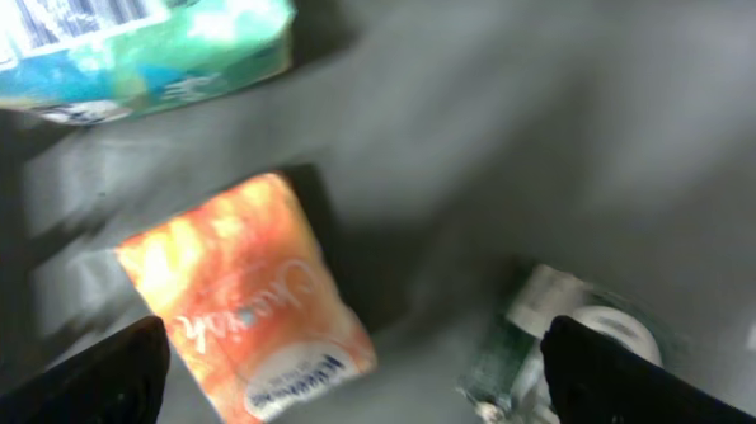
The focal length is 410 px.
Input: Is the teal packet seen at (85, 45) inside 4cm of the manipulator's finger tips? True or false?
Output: false
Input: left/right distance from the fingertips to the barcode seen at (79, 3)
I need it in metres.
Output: left 0.058m
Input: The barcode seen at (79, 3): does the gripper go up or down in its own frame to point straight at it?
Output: up
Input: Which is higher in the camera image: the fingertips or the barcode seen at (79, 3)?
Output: the barcode seen at (79, 3)
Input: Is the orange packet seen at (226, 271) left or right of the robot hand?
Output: left
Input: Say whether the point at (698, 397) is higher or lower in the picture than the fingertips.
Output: lower
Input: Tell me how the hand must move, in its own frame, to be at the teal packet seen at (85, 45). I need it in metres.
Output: left 0.058m, then up 0.063m, then forward 0.024m
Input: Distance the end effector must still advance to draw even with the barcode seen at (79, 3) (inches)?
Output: 1.0in
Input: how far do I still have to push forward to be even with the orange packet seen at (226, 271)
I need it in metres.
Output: 0.029m
